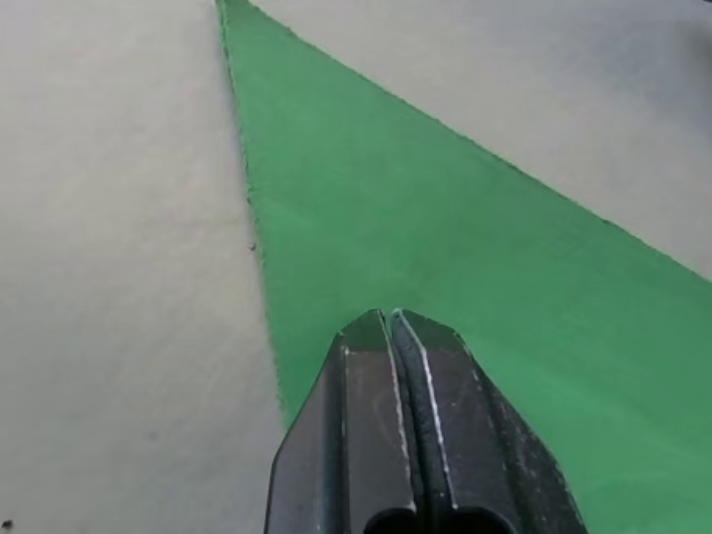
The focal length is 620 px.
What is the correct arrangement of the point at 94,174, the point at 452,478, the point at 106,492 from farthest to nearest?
the point at 94,174, the point at 106,492, the point at 452,478

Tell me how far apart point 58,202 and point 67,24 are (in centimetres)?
4.4

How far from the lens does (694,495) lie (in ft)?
0.317

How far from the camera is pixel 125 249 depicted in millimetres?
101

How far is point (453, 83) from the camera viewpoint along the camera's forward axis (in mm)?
135

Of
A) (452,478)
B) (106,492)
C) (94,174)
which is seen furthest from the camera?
(94,174)

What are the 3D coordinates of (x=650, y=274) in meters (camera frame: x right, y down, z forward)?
(0.057, 0.001, 0.120)

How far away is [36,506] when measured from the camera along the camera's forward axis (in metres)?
0.079

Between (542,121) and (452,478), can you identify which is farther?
(542,121)

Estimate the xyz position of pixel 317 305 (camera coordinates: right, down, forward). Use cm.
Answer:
(-0.6, 0.6, 9.8)

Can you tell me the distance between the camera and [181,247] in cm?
10.3

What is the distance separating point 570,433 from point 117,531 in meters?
0.068

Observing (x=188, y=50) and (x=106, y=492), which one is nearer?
(x=106, y=492)

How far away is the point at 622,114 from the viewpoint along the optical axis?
14.1 centimetres

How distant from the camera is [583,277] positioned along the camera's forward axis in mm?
116

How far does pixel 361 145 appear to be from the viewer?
11.5cm

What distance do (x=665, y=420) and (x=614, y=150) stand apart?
0.197ft

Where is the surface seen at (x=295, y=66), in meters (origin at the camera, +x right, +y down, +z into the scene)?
(-0.012, -0.041, 0.126)

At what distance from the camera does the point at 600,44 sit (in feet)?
0.502

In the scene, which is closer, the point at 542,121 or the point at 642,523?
the point at 642,523

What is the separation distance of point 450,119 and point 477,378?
72 mm

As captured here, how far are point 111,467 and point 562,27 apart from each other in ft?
0.460

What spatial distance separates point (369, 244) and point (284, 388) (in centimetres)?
2.8
